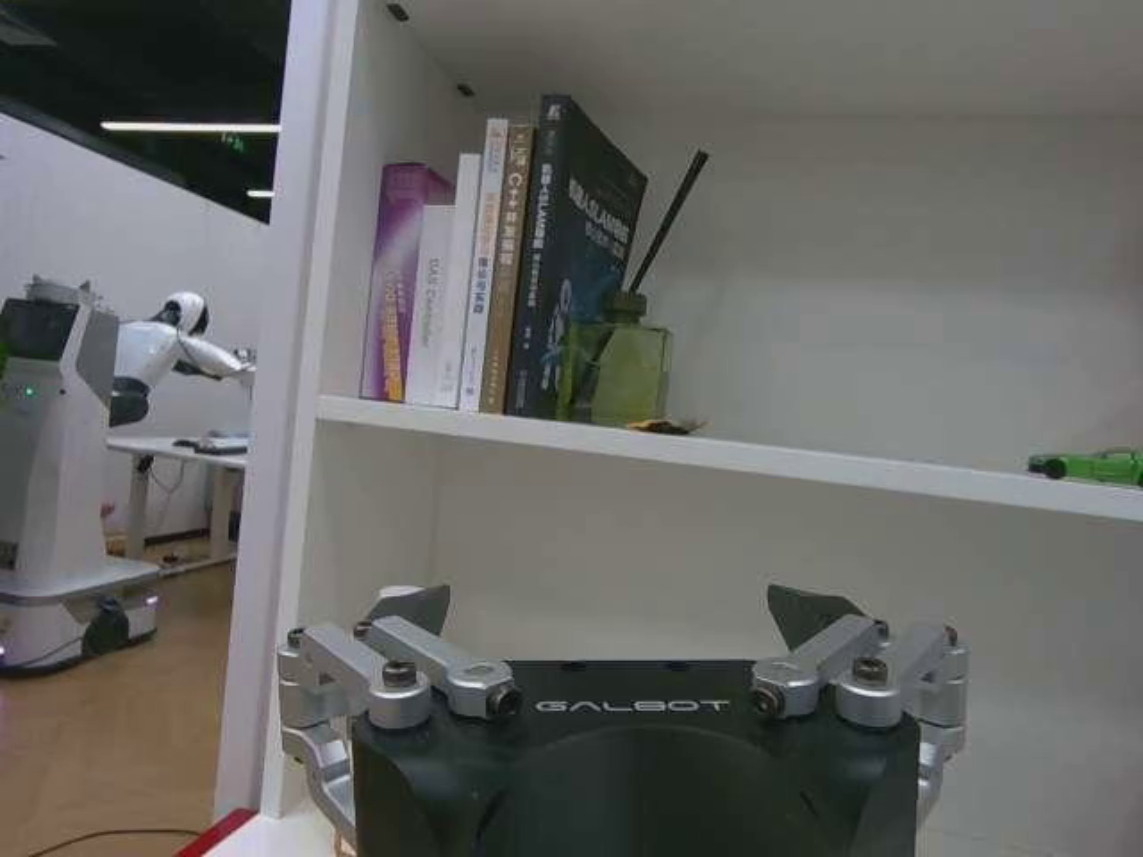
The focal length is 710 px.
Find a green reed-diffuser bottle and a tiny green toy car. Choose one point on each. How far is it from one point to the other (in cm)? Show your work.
Green reed-diffuser bottle: at (617, 357), depth ≈ 60.1 cm
Tiny green toy car: at (1113, 465), depth ≈ 42.5 cm
Offset in the image plane ≈ 30.4 cm
Depth offset = 60.1 - 42.5 = 17.6 cm
Distance = sqrt(offset in the image plane^2 + depth offset^2) = sqrt(30.4^2 + 17.6^2) = 35.1 cm
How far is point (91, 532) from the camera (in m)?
2.493
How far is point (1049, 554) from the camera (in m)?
0.627
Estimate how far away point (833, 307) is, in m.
0.672
